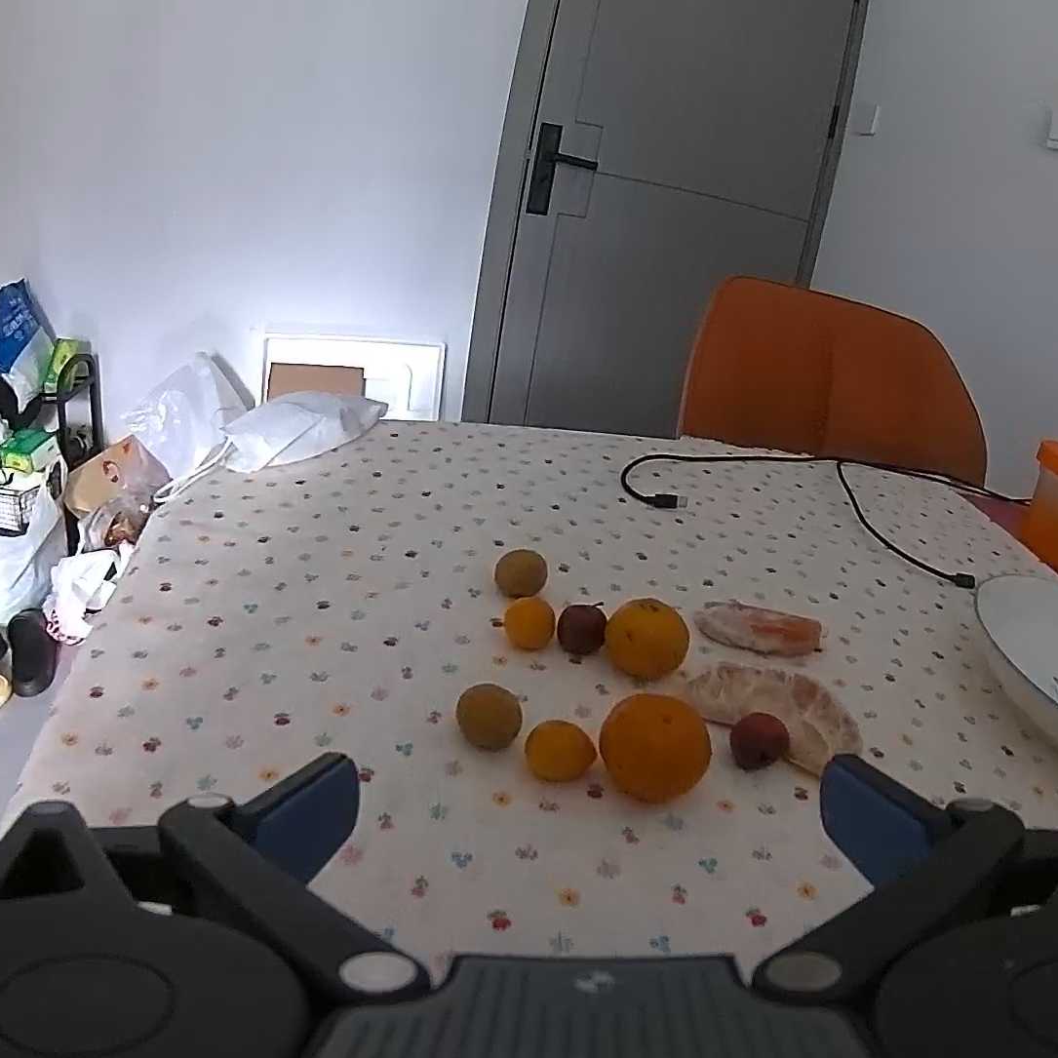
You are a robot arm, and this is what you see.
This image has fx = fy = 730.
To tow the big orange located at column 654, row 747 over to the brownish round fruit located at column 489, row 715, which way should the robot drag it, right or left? Left
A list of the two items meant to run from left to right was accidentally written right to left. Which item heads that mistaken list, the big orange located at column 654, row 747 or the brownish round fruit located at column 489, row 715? The big orange
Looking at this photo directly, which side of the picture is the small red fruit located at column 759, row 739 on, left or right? Right
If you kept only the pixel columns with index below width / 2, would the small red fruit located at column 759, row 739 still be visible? No
